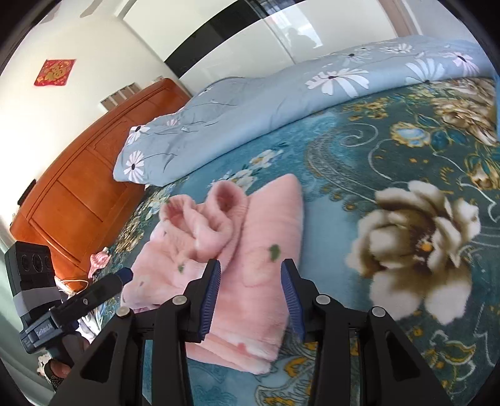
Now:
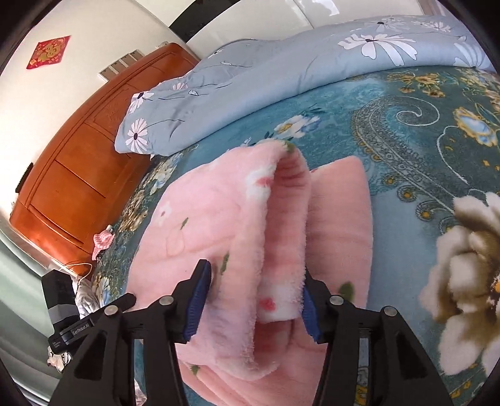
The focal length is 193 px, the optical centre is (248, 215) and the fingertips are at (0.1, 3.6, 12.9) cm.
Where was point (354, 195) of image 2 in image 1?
[289, 197]
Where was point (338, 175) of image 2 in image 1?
[280, 187]
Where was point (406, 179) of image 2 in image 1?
[338, 186]
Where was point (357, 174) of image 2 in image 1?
[292, 185]
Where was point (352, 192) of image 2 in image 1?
[288, 195]
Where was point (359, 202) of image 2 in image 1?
[292, 201]
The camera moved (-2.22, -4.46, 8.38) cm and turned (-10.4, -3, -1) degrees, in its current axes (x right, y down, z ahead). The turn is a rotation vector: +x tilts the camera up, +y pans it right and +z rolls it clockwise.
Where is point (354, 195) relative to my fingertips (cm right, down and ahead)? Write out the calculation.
Match in image 1: (289, 197)
Lens distortion: too large to triangulate
Estimated depth ≈ 13.3 cm
Right of the camera ≈ 8.2 cm
Down from the camera ≈ -1.5 cm
Offset = (right, down, depth) - fingertips = (8.2, -1.5, 13.3) - (0.1, 3.6, 12.9) = (8.1, -5.1, 0.4) cm
Is that point where the fingertips would close? no
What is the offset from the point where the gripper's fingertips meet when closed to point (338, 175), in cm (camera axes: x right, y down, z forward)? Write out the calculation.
Match in image 1: (280, 187)
Lens distortion: too large to triangulate
Estimated depth ≈ 14.7 cm
Right of the camera ≈ 7.6 cm
Down from the camera ≈ -3.3 cm
Offset = (right, down, depth) - fingertips = (7.6, -3.3, 14.7) - (0.1, 3.6, 12.9) = (7.5, -6.9, 1.8) cm
Is that point where the fingertips would close? no
